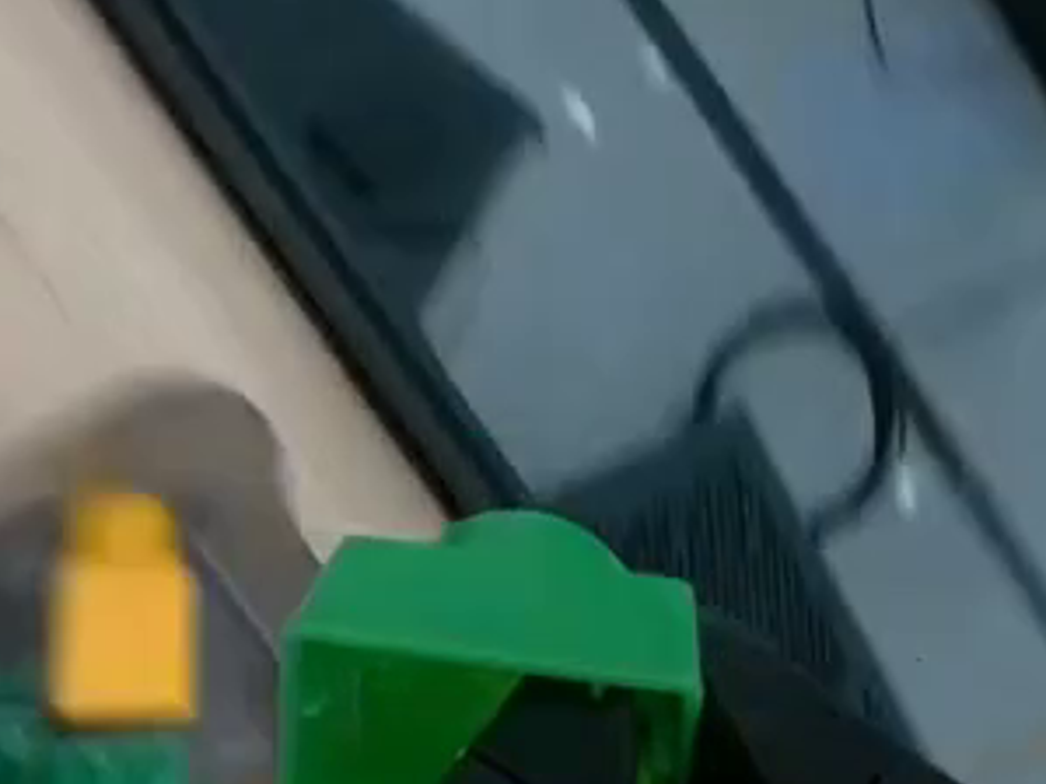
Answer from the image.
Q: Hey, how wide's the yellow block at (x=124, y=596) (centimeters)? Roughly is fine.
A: 3 cm.
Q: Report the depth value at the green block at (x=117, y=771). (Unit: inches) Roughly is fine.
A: 11 in.
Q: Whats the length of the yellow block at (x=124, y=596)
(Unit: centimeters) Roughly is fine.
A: 6 cm.
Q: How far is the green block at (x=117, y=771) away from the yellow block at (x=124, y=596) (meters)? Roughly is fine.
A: 0.04 m.
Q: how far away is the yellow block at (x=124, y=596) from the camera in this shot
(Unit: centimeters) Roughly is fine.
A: 28 cm.
